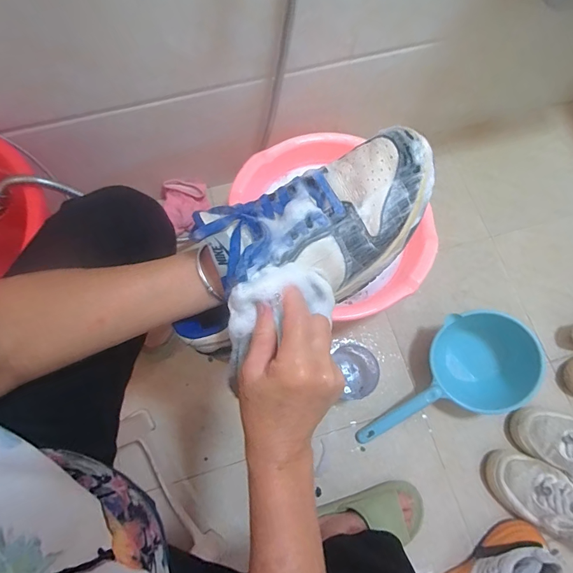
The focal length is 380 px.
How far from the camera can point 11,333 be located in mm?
287

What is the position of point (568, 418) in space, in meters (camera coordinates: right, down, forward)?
(0.550, 0.257, 0.745)

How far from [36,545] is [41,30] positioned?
586 mm

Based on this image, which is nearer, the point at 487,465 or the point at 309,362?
the point at 309,362

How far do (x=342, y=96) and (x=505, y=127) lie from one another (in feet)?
1.699

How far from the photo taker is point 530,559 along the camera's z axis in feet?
2.075

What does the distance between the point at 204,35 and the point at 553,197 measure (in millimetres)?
866

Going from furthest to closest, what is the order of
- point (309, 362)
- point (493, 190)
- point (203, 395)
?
point (493, 190) > point (203, 395) > point (309, 362)

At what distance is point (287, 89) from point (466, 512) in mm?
862

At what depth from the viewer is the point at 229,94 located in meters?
0.670

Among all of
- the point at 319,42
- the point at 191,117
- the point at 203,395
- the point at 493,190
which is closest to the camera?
the point at 319,42

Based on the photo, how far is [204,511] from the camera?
71.3cm

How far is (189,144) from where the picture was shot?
0.757 meters

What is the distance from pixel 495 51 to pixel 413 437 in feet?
2.465

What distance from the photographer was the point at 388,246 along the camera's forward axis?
32.2 cm

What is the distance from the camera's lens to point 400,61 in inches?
27.67

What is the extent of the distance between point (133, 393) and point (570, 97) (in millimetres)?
1256

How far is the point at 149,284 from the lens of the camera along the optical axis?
0.319 m

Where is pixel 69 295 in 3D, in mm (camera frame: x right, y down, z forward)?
(-175, 7, 309)

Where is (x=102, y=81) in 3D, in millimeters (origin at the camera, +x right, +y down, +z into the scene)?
(-280, -312, 583)

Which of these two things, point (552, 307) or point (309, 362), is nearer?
point (309, 362)

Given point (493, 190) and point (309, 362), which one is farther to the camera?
point (493, 190)

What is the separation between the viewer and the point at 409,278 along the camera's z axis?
68.3 centimetres
